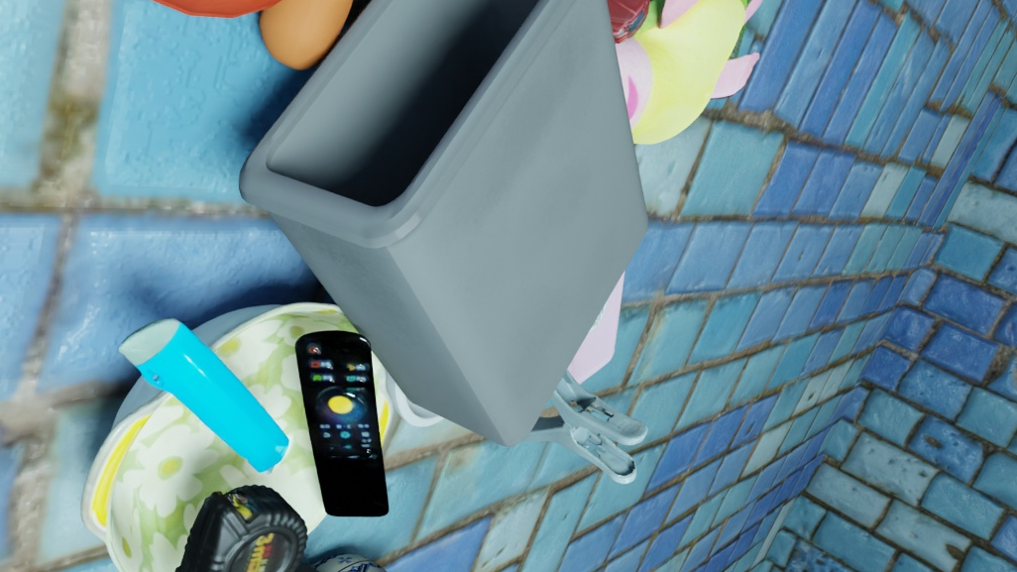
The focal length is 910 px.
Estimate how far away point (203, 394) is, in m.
0.436
